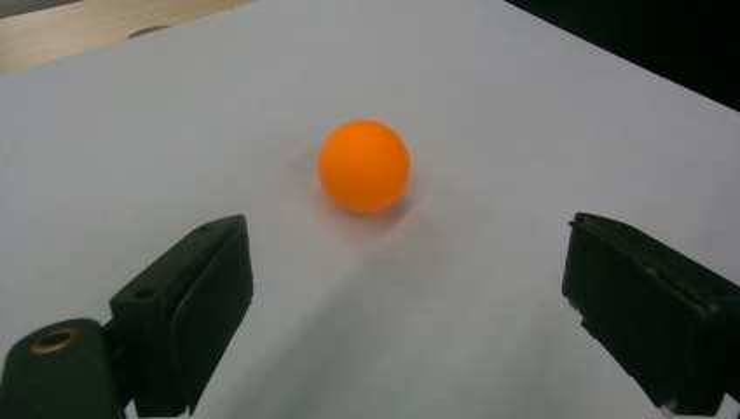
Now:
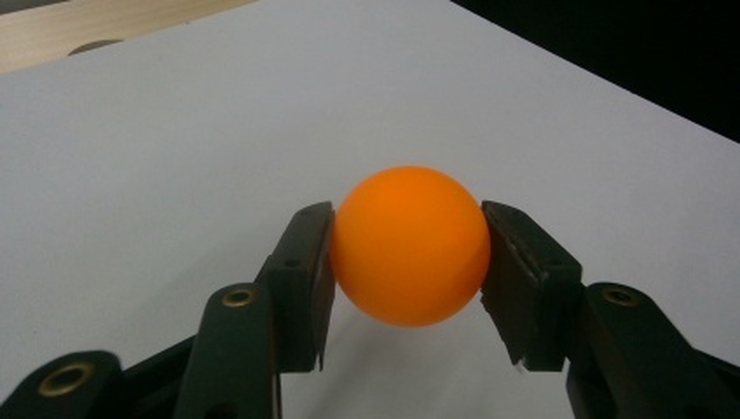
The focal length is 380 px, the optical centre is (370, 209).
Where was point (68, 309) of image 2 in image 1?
[137, 250]
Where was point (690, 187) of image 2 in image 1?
[716, 168]
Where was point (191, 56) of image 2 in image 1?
[235, 39]
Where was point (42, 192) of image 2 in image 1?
[112, 154]
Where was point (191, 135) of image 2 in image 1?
[237, 108]
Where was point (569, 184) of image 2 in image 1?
[592, 161]
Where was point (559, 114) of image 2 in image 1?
[585, 96]
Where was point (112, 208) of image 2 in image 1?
[170, 169]
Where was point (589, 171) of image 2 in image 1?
[612, 150]
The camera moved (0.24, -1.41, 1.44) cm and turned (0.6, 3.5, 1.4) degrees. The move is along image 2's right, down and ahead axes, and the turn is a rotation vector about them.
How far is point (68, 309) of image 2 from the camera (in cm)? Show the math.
Same point in image 1: (137, 250)
Lens distortion: small
Corrected for the turn = (137, 250) rotated by (-0.6, -3.5, -1.4) degrees = (105, 262)
Disparity in y = 262 - 309 = -47 px
Pixels from centre = 262 - 209 = 53 px
Depth = (focal length * move down - pixels from centre * move ahead) / disparity = (380 * (-1.41) - 53 * 1.44) / (-47) = (-535.8 - 76.32) / (-47) = -612.12 / (-47) = 13.0 cm
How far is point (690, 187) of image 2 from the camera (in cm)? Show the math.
Same point in image 1: (716, 168)
Lens distortion: small
Corrected for the turn = (716, 168) rotated by (-0.6, -3.5, -1.4) degrees = (674, 166)
Disparity in y = 166 - 187 = -21 px
Pixels from centre = 166 - 209 = -43 px
Depth = (focal length * move down - pixels from centre * move ahead) / disparity = (380 * (-1.41) - (-43) * 1.44) / (-21) = (-535.8 - (-61.92)) / (-21) = -473.88 / (-21) = 22.6 cm
